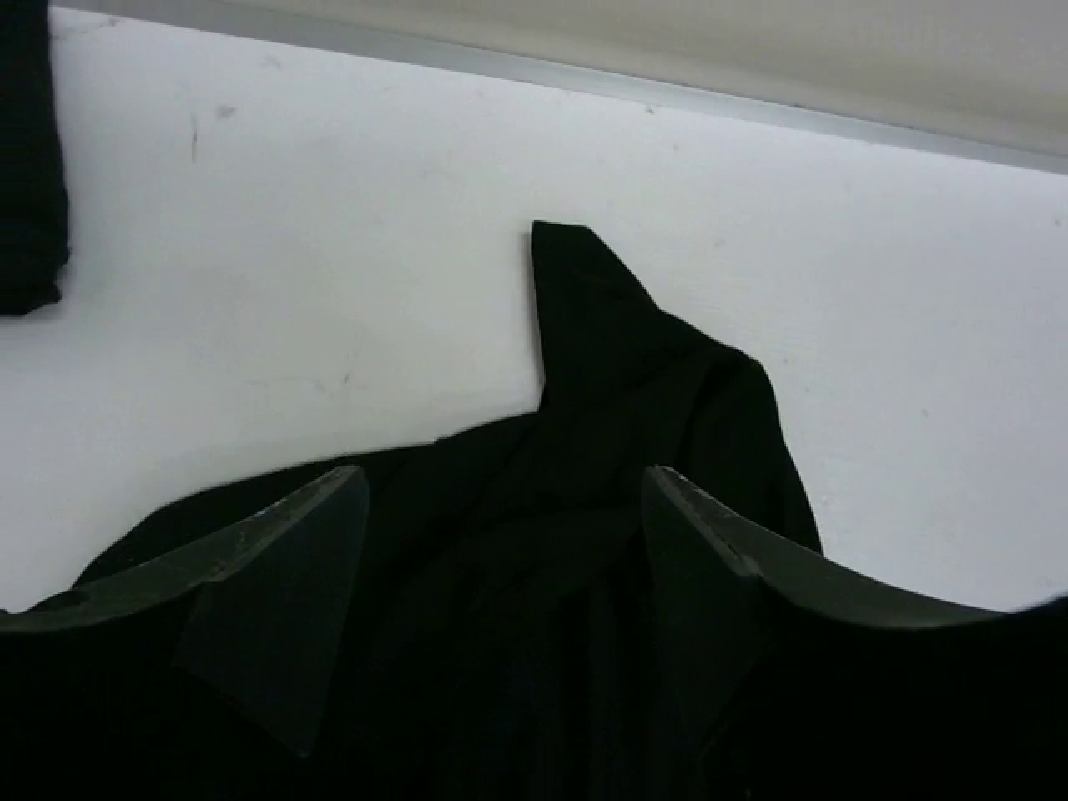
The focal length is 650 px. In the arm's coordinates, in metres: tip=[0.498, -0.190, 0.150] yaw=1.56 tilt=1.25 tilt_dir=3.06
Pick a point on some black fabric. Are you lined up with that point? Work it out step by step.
Black fabric: pixel (35, 254)
Where the gripper would land if lowered vertically: (451, 551)
Error right in the image ≈ -0.162 m
Error up in the image ≈ 0.102 m
Image right, in the arm's axes = (cos(yaw), sin(yaw)) = (cos(1.56), sin(1.56)) = (0.011, 1.000)
Image up, in the arm's axes = (-sin(yaw), cos(yaw)) = (-1.000, 0.011)
Move = error right · image right + error up · image up = -0.162 · (0.011, 1.000) + 0.102 · (-1.000, 0.011) = (-0.104, -0.161) m
New position = tip + move = (0.498, -0.190) + (-0.104, -0.161) = (0.394, -0.351) m
Distance to move = √((-0.104)² + (-0.161)²) = 0.192 m
Lined up (within 0.02 m)? 0.192 ≥ 0.02, so no
